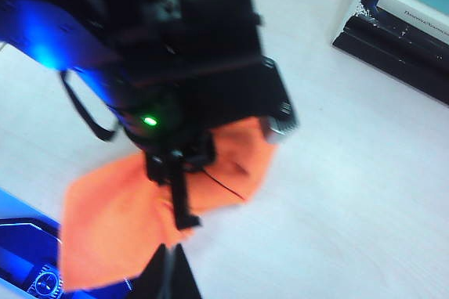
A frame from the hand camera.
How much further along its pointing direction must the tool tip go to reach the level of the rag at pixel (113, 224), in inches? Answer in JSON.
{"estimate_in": 6.8}
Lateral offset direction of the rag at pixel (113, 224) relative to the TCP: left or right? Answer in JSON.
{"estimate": "left"}
